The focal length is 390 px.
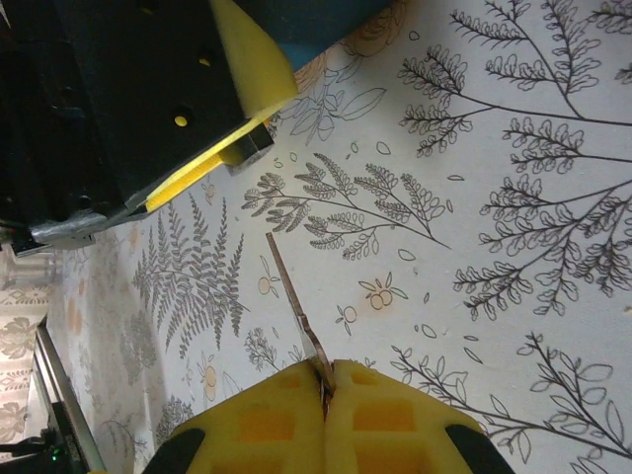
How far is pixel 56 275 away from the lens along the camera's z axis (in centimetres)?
50.7

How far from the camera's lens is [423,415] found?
66 millimetres

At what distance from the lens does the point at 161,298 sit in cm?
25.7

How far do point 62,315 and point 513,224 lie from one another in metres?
0.54

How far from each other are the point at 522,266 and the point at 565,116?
3.7cm

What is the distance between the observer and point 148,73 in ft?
0.29

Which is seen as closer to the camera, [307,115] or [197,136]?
[197,136]

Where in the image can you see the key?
(294,301)

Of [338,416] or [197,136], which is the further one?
[197,136]

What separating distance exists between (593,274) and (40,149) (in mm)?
126

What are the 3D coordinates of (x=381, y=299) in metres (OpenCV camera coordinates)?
(0.020, 0.020, 0.126)

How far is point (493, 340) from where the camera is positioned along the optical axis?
9.9 centimetres

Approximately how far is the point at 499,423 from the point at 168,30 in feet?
0.41

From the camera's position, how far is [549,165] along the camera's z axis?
0.303ft

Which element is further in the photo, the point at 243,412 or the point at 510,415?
the point at 510,415

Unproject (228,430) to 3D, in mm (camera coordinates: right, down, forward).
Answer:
(-15, 32, 63)

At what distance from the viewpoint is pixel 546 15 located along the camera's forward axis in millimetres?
95

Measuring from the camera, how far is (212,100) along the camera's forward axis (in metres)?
0.10
